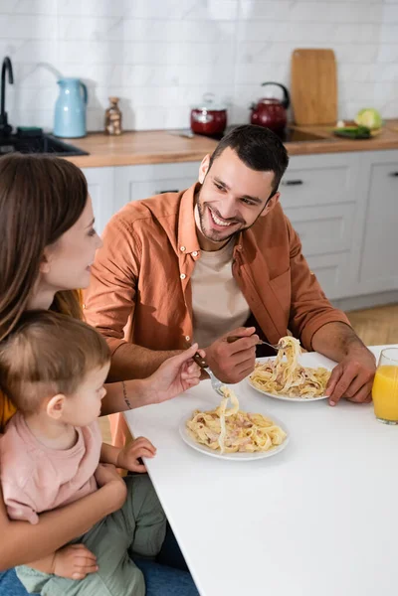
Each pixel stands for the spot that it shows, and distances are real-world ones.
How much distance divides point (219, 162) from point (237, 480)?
880 mm

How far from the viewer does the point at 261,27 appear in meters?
4.02

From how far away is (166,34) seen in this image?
3756mm

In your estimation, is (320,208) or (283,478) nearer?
(283,478)

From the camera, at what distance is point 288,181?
3.66 meters

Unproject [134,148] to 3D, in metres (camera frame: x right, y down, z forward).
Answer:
(-0.29, -0.67, 3.36)

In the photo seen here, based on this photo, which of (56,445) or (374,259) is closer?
(56,445)

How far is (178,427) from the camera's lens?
1.49 m

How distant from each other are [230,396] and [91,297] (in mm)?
553

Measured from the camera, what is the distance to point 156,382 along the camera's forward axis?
1544 millimetres

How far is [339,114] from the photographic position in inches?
175

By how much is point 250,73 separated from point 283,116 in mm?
385

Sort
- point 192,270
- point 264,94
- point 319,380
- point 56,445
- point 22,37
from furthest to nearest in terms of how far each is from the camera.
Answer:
point 264,94, point 22,37, point 192,270, point 319,380, point 56,445

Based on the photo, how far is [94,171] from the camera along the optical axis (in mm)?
3168

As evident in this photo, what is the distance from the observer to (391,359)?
1572 mm

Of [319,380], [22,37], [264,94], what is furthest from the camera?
[264,94]

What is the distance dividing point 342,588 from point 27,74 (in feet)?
9.90

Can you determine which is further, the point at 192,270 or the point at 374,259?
the point at 374,259

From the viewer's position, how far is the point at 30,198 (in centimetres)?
121

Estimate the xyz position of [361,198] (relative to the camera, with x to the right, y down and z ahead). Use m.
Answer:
(0.86, -0.53, 3.98)

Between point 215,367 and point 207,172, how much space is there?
1.90 feet

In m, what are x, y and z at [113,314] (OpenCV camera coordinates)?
(-0.21, 0.04, 1.86)

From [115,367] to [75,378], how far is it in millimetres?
614
